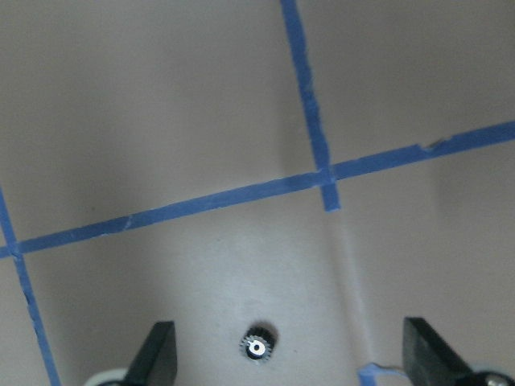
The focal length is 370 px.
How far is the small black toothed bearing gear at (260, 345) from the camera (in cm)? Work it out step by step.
Actual span ≈ 2.1 cm
Edge pixels: (245, 335), (271, 352)
Span in the image = √((271 − 245)² + (352 − 335)²) = 31 px
Depth = focal length × actual span ÷ span in the image = 370 × 2.1 ÷ 31 = 25.1 cm
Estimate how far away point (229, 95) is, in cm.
23.3
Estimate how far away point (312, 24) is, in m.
0.216
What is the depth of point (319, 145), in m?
0.224
